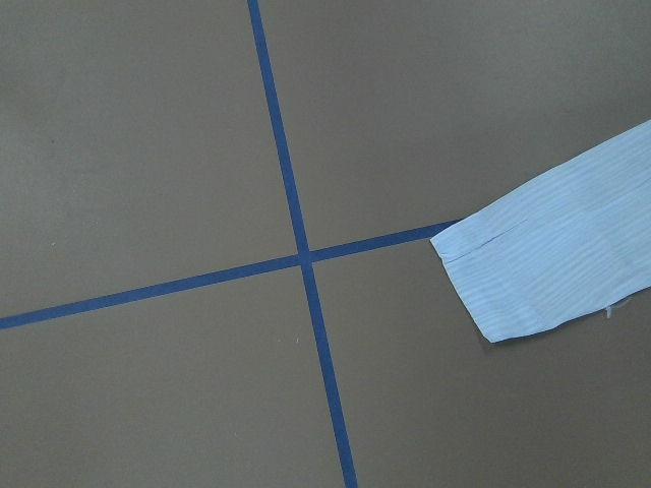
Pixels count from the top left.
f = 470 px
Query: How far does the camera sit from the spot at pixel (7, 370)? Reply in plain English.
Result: Roughly 0.408 meters.
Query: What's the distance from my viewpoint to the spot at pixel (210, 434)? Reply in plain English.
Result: 0.390 meters, roughly.
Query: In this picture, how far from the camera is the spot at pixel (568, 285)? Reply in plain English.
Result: 0.395 meters, roughly.
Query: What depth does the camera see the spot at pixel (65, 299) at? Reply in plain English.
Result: It's about 0.416 meters away.
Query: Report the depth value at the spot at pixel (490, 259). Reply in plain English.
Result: Close to 0.403 meters.
